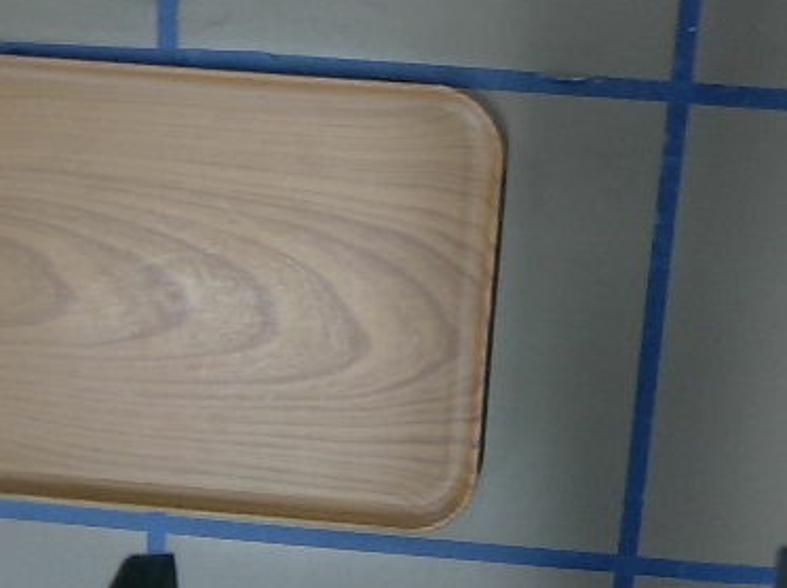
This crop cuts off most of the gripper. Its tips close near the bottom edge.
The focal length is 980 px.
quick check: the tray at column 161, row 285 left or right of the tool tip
left
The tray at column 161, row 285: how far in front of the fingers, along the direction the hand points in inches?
12.6 in
